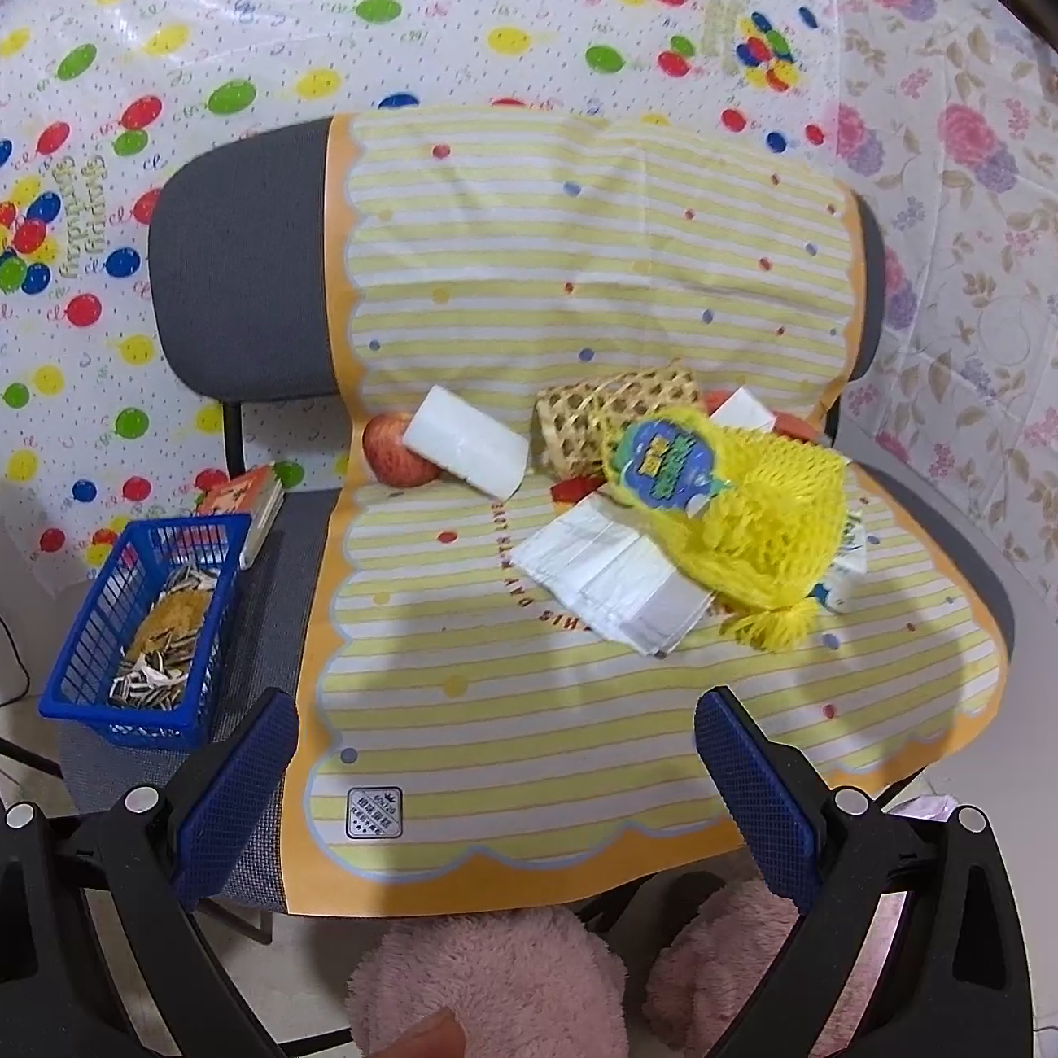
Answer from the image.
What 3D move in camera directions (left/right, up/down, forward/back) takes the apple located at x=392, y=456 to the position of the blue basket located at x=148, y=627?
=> left: 150 millimetres, down: 135 millimetres, back: 142 millimetres
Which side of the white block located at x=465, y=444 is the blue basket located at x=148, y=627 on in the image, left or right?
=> left
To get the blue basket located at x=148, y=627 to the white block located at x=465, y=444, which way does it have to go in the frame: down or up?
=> up
